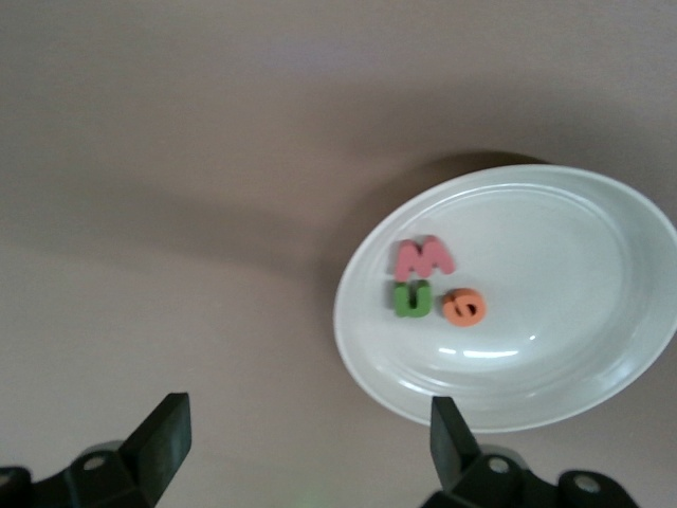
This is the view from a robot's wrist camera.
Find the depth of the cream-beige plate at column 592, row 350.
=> about 10.5 in
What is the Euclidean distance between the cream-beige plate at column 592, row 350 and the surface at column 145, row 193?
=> about 11.8 in
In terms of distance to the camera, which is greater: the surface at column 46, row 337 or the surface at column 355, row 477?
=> the surface at column 355, row 477
